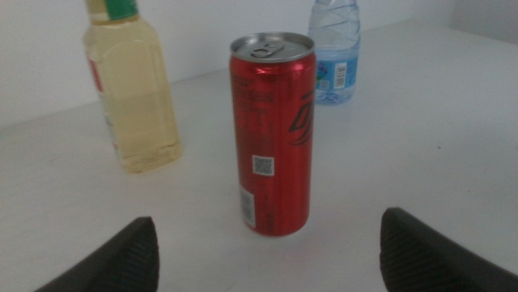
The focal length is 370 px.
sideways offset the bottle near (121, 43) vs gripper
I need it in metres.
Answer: 0.119 m to the left
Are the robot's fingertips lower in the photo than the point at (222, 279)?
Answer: no
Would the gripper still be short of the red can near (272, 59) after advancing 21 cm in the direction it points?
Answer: no
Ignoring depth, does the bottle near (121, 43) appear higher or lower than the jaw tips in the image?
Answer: higher
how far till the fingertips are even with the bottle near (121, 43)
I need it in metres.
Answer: 0.219 m
